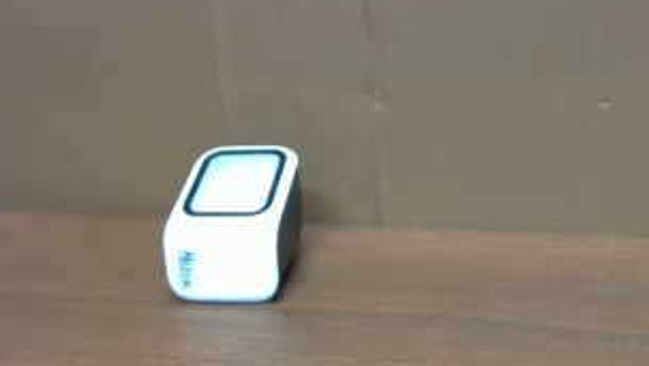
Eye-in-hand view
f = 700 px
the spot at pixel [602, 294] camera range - 49.7 centimeters
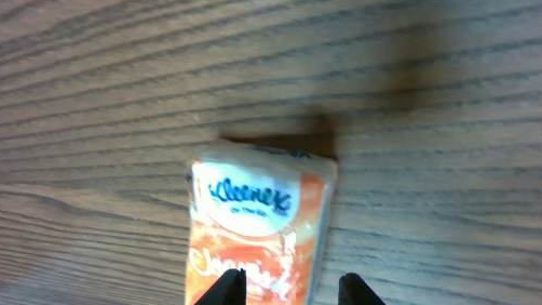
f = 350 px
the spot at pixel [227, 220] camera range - 12.3 centimeters
